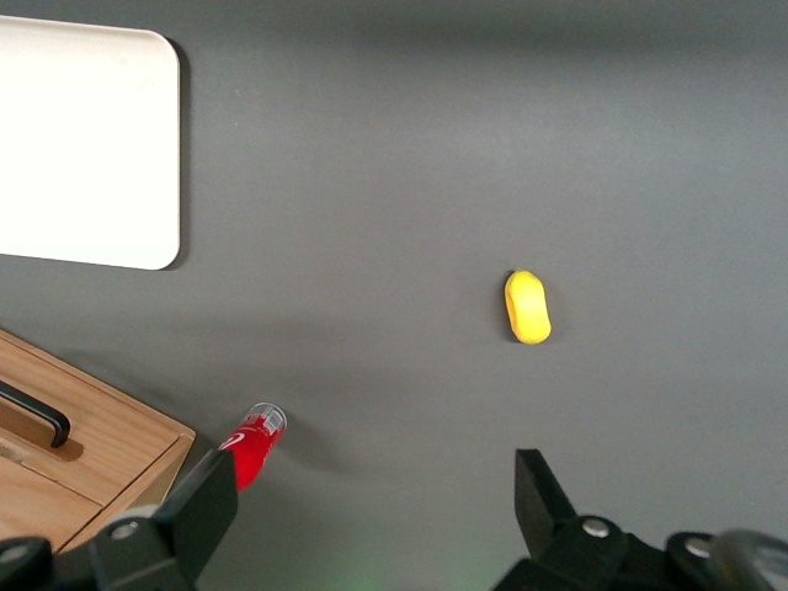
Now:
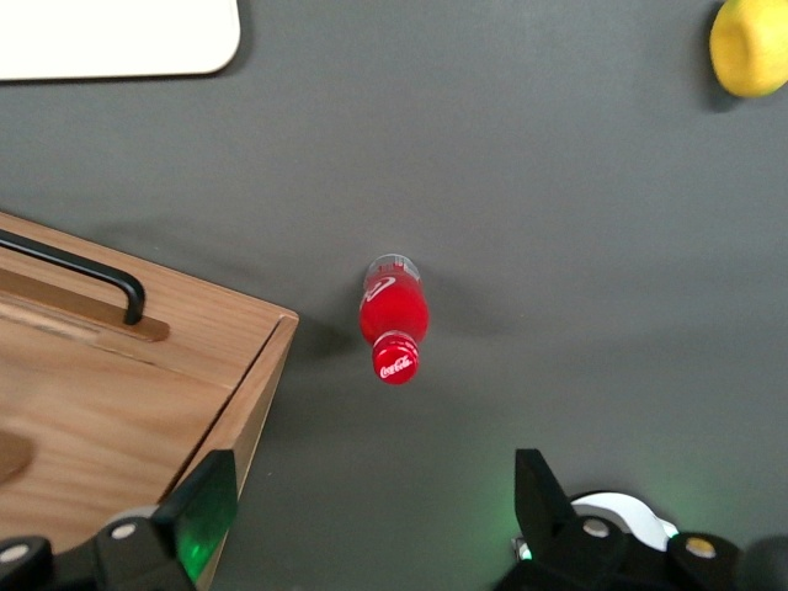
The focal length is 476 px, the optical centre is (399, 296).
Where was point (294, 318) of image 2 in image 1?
[191, 437]
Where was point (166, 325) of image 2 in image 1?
[82, 447]
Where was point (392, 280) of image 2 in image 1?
[241, 436]
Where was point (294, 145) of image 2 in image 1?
[207, 320]
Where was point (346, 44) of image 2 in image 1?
[248, 263]
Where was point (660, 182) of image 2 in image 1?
[471, 383]
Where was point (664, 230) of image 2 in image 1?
[474, 417]
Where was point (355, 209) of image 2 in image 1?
[245, 368]
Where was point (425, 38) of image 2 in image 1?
[302, 266]
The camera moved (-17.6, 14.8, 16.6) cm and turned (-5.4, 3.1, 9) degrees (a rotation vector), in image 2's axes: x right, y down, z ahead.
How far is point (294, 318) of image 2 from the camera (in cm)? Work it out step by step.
Match in image 1: (191, 437)
Lens distortion: small
Without the rotation = (191, 437) rotated by (5.4, -3.1, -9) degrees = (187, 425)
Parallax in x = 187 - 294 = -107 px
Pixels from centre = 187 - 399 = -212 px
Depth = (focal length · move right - pixels from centre · move ahead) / parallax = (476 · (-17.6) - (-212) · 16.6) / (-107) = (-8377.6 - (-3519.2)) / (-107) = -4858.4 / (-107) = 45.4 cm
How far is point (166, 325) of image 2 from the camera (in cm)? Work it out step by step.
Match in image 1: (82, 447)
Lens distortion: small
Without the rotation = (82, 447) rotated by (5.4, -3.1, -9) degrees = (79, 453)
Parallax in y = 453 - 325 = 128 px
Pixels from centre = 453 - 296 = 157 px
Depth = (focal length · move down - pixels from centre · move ahead) / parallax = (476 · 14.8 - 157 · 16.6) / 128 = (7044.8 - 2606.2) / 128 = 4438.6 / 128 = 34.7 cm
